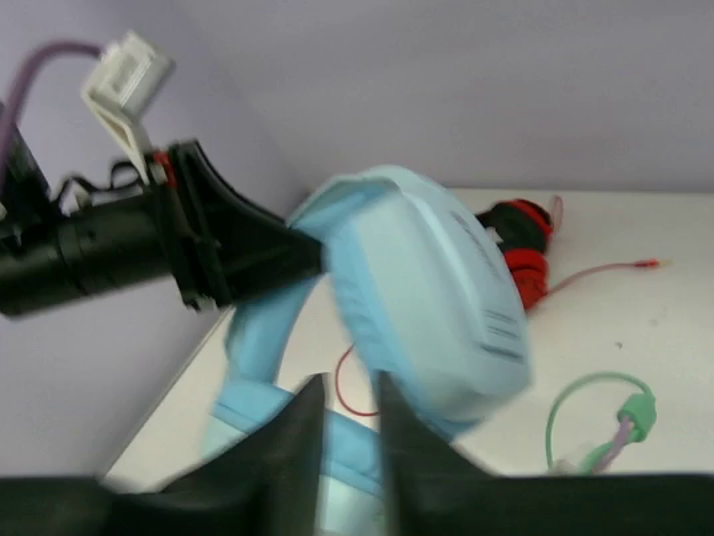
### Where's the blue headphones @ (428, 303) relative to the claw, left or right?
Right.

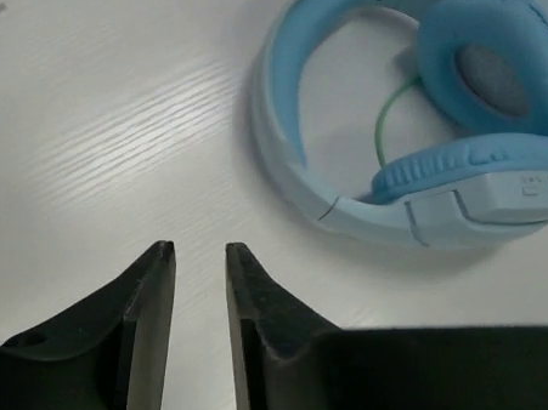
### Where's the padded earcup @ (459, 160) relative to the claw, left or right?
Right.

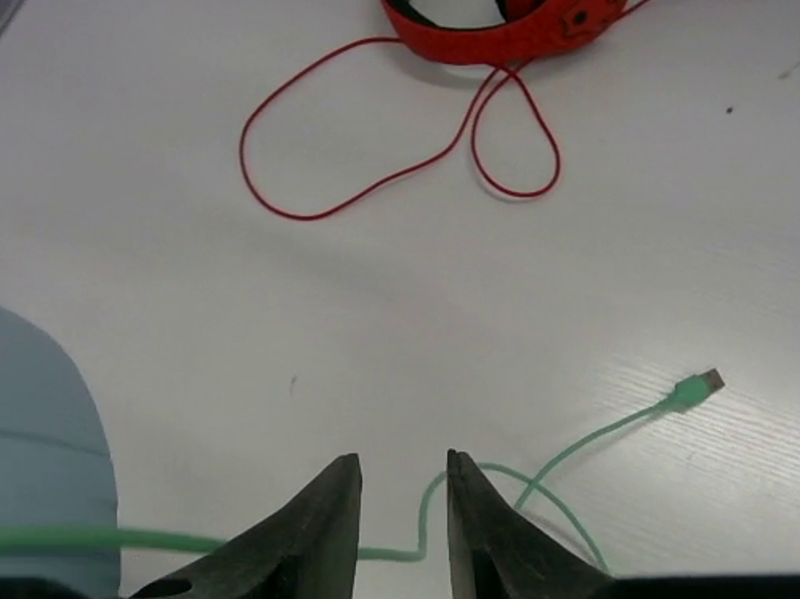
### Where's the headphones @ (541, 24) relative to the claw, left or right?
Right.

